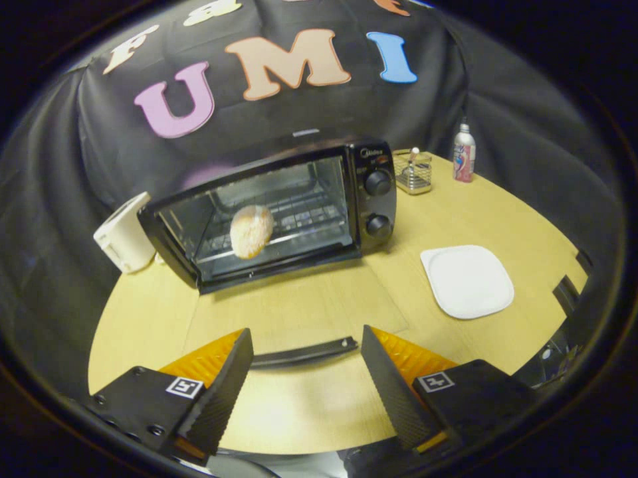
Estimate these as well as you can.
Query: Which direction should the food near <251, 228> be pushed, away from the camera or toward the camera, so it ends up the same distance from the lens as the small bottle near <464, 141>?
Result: away from the camera
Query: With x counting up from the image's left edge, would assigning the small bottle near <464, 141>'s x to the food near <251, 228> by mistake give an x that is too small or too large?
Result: too large
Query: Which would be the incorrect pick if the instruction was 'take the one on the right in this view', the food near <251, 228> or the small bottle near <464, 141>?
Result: the food
